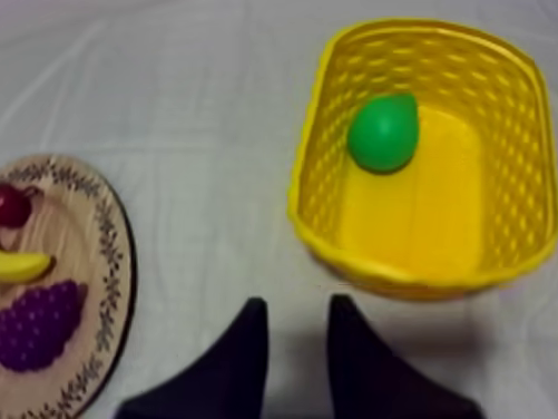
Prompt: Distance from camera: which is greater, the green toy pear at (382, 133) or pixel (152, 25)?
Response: Pixel (152, 25) is the more distant one.

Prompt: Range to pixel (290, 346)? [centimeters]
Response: About 33.8 cm.

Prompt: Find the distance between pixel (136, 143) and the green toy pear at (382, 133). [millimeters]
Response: ~255 mm

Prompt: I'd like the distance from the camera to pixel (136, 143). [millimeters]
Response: Somewhere near 441 mm.

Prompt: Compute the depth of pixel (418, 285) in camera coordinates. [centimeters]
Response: Depth: 24.4 cm.

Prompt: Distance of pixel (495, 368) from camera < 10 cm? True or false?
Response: False.

